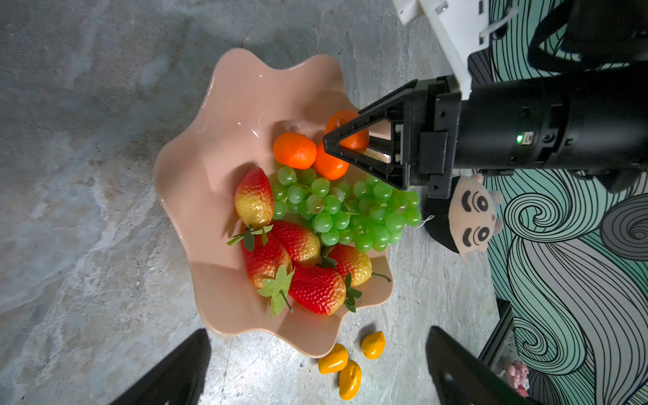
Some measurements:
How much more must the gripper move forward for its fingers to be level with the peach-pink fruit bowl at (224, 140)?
About 135mm.
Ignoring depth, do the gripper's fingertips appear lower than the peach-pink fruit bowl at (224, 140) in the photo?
Yes.
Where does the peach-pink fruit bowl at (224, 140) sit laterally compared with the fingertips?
80mm left.
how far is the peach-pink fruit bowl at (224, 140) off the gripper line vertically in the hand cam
48mm up.
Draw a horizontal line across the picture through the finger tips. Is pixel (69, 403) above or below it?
Below.
